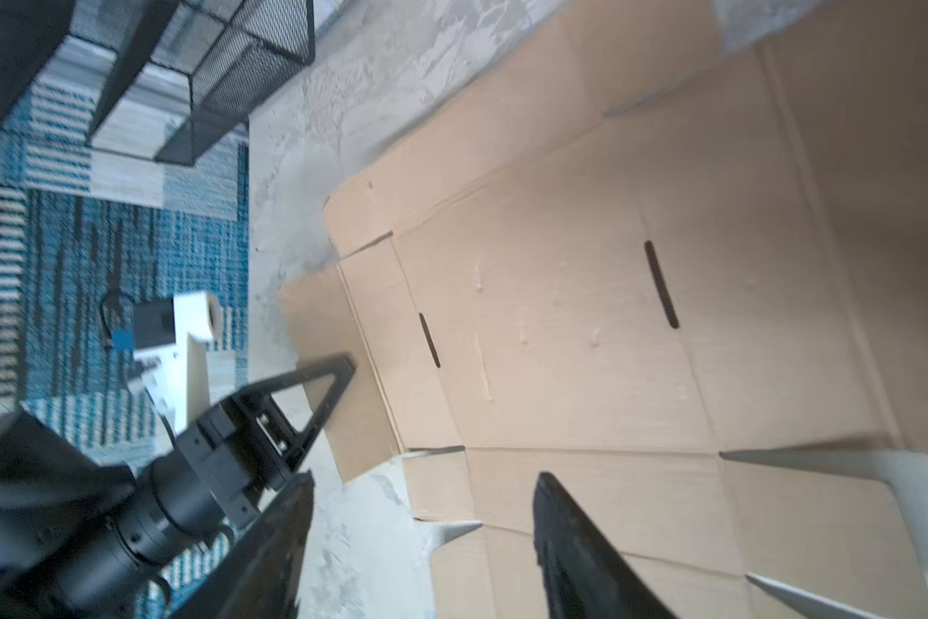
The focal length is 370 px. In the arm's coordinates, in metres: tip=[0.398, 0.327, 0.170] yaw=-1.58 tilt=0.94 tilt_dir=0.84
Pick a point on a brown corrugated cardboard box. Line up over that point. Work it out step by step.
Brown corrugated cardboard box: pixel (778, 172)
Spot straight below the gripper: (615, 405)
Gap right in the image ≈ 0.071 m
Gap up in the image ≈ 0.102 m
Image right, in the arm's axes = (cos(yaw), sin(yaw)) = (cos(-1.58), sin(-1.58)) = (-0.009, -1.000)
Image up, in the arm's axes = (-sin(yaw), cos(yaw)) = (1.000, -0.009)
Move = gap right × image right + gap up × image up = 0.071 × (-0.009, -1.000) + 0.102 × (1.000, -0.009) = (0.101, -0.072) m
Goal = tip + move = (0.398, 0.327) + (0.101, -0.072) = (0.499, 0.255) m
Distance to move = √(0.101² + (-0.072)²) = 0.124 m
Lined up before moving (within 0.02 m)? 0.124 ≥ 0.02, so no
